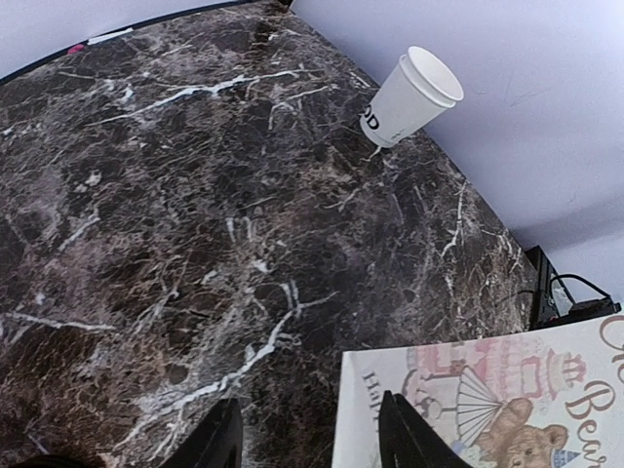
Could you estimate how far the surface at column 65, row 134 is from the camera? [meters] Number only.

0.243

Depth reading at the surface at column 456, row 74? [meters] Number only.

0.491

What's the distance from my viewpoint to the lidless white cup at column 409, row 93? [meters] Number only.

0.348

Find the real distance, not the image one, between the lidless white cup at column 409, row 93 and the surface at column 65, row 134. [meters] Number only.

0.362

